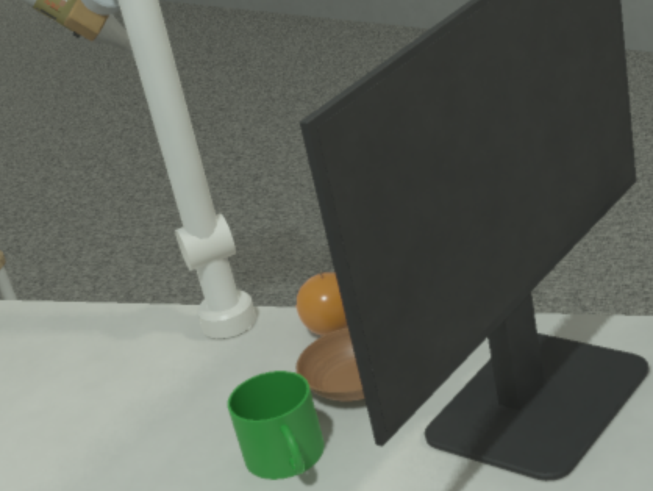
If I'm looking through this camera, how far away is the mug located at x=283, y=435? I need it in meters. Answer: 1.23 meters
Verify: the monitor located at x=485, y=208 has smaller depth from the camera than the point at x=292, y=393. Answer: Yes
At what distance from the camera does the point at x=625, y=149 appear? I need it in meters. Answer: 1.36 meters
closer to camera: the point at x=391, y=80 or the point at x=502, y=194? Answer: The point at x=391, y=80
The point at x=577, y=271: more than 5 meters from the lens or not? Answer: No
Depth of the point at x=553, y=319 from the viewer? I need it in meters. Answer: 1.43 meters
Can you tell how far the point at x=628, y=138 is from the camera? I need it in meters. Answer: 1.36 meters
